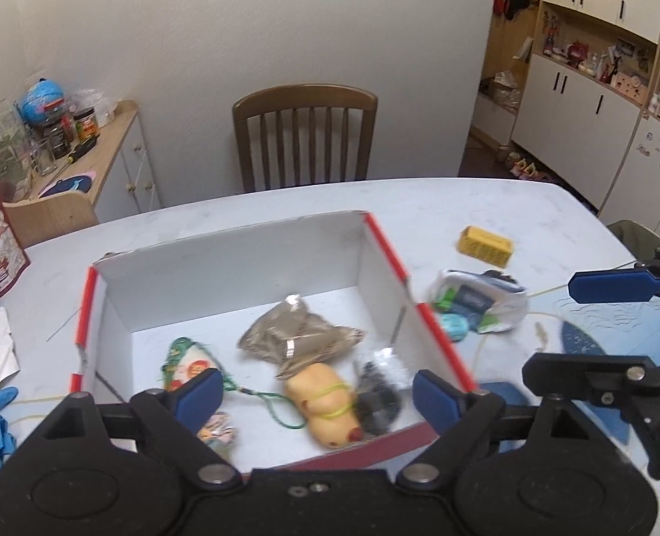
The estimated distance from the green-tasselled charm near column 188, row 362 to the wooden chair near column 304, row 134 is ninety-seven centimetres.
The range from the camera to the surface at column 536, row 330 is thirty-eight centimetres.
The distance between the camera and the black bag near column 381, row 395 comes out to twenty-seven centimetres.
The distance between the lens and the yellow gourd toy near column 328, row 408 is twenty-six centimetres.
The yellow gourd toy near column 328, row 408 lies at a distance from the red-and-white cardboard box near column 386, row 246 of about fifteen centimetres.
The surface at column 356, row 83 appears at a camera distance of one hundred eight centimetres.
